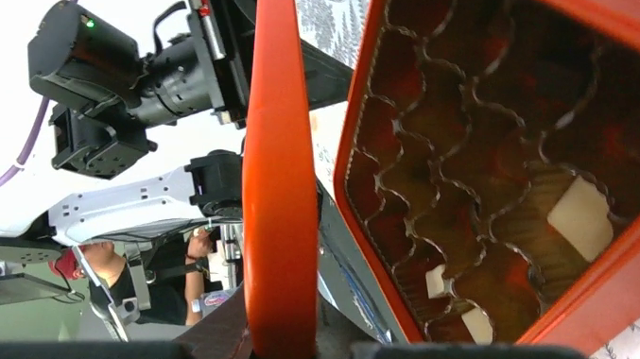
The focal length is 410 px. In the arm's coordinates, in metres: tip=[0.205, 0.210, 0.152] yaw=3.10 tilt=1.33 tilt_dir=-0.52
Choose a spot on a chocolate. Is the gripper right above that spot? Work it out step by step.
Chocolate: pixel (581, 214)
Where the gripper would land: (580, 224)
Offset right in the picture ~ 0.000 m
Offset up in the picture ~ 0.005 m
Picture right, in the arm's axes = (cos(yaw), sin(yaw)) = (cos(3.10), sin(3.10)) = (-0.999, 0.042)
Picture up, in the arm's axes = (-sin(yaw), cos(yaw)) = (-0.042, -0.999)
Move = offset right * picture right + offset up * picture up = 0.000 * (-0.999, 0.042) + 0.005 * (-0.042, -0.999) = (0.000, -0.005) m
Goal = tip + move = (0.205, 0.210) + (0.000, -0.005) = (0.205, 0.205) m
Distance to move = sqrt(0.000**2 + (-0.005)**2) = 0.005 m
Lined up (within 0.02 m)? 0.005 < 0.02, so yes
